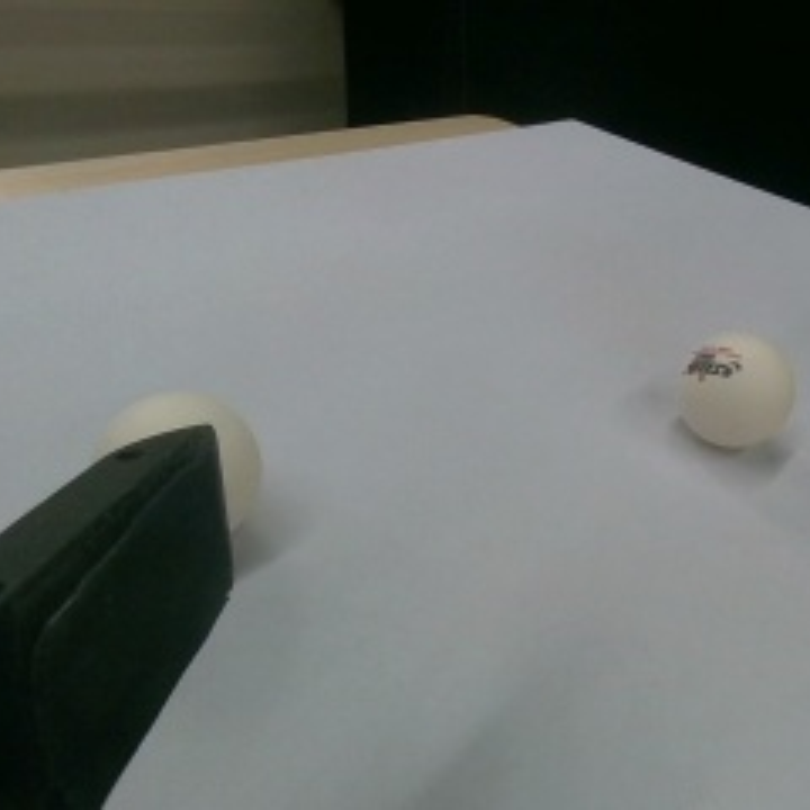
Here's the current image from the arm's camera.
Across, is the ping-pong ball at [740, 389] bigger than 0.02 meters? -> yep
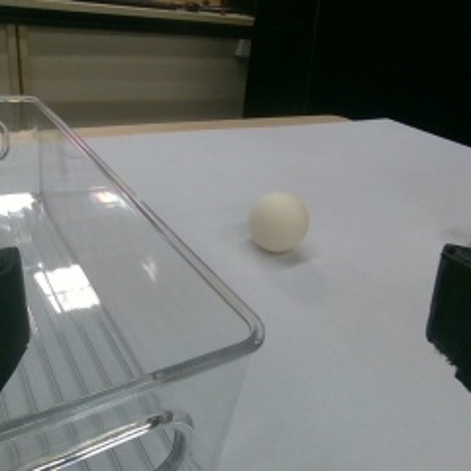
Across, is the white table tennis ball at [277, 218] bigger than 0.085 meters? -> nope
